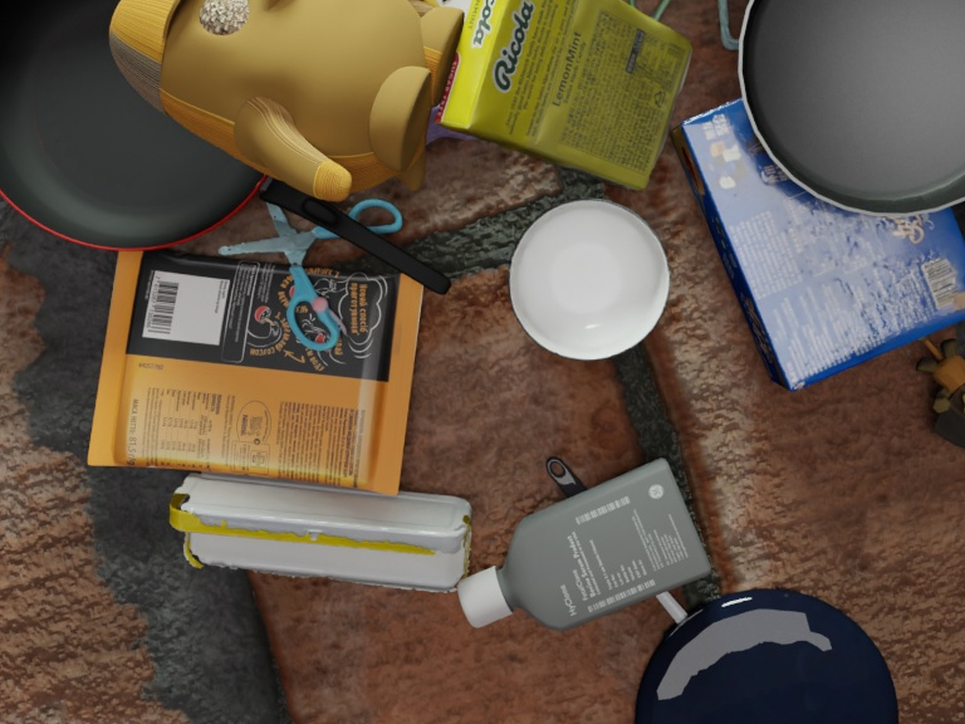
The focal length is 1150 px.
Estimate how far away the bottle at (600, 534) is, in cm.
82.9
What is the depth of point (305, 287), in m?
0.82
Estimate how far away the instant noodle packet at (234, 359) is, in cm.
83.0
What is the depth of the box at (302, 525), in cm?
81.9
